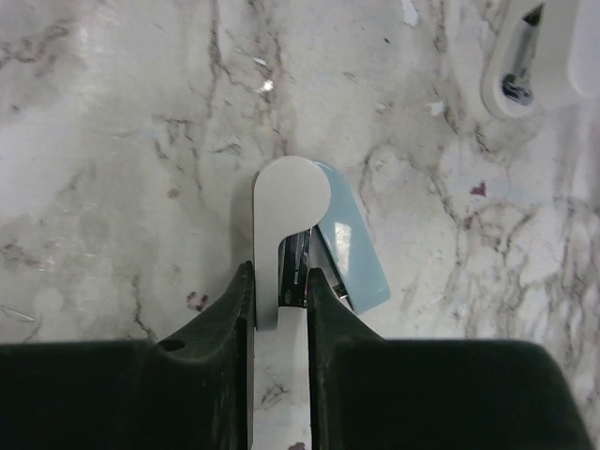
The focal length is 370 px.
Is pixel <449, 15> located more distant from the camera compared to pixel <51, 17>? Answer yes or no. -> Yes.
Which one's further back, pixel <464, 334> or pixel <303, 225>? -> pixel <464, 334>
Not the pixel distance, the real one: how far is pixel <163, 329> from pixel <303, 225> (meters)? Just the number. -> 0.074
Guess how far pixel <52, 175> is from the lens. Give it in meters. Just the number. -> 0.128
Based on this photo, what's the distance between pixel <464, 334> and pixel <51, 17> (meters)? Just the number. -> 0.221
Quick sanity check: pixel <213, 126> more than 0.07 m out from the camera? Answer yes or no. -> Yes.
Quick one: depth of pixel <163, 329> (meters)? Just the number. -> 0.148
